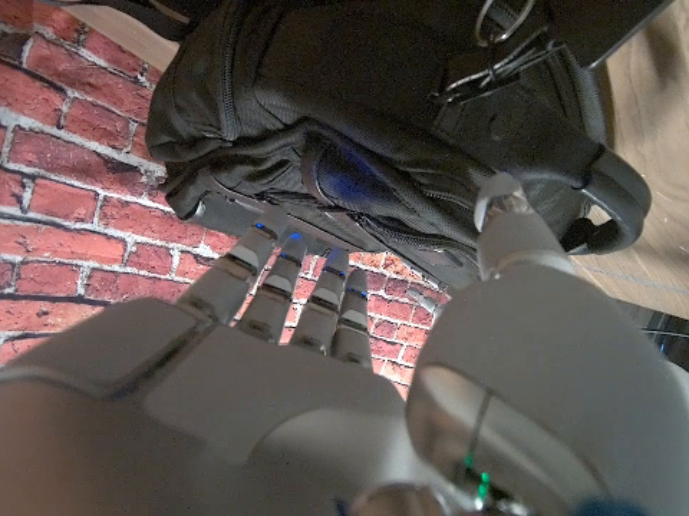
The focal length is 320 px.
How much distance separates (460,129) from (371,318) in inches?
37.30

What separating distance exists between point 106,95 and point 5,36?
0.473 feet

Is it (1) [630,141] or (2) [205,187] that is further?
(2) [205,187]

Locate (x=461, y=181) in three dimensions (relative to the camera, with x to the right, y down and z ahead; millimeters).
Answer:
(62, -37, 168)

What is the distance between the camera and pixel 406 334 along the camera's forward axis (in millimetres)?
1150

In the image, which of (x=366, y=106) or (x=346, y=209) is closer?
(x=366, y=106)

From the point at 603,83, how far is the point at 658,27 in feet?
0.15

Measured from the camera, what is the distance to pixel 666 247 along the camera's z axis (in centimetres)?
37.8

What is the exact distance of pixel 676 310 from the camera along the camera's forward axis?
0.61m

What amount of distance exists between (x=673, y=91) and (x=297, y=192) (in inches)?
10.22

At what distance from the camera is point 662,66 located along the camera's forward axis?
17.5cm

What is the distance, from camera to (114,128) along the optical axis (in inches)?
23.74

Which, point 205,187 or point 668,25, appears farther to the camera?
point 205,187

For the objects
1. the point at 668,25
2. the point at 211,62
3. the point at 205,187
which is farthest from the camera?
the point at 205,187

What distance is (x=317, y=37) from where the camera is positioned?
18.2 centimetres

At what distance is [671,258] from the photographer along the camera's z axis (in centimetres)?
40.0

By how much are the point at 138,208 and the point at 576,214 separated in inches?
28.31

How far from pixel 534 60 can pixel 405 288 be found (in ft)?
3.29

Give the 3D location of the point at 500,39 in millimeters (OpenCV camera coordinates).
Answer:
(67, -86, 138)

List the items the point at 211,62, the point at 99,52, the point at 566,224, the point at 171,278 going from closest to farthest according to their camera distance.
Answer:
1. the point at 211,62
2. the point at 566,224
3. the point at 99,52
4. the point at 171,278

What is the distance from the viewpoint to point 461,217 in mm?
181

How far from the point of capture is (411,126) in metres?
0.16

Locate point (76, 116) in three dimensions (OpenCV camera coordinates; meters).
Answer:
(-0.461, -0.225, 0.564)
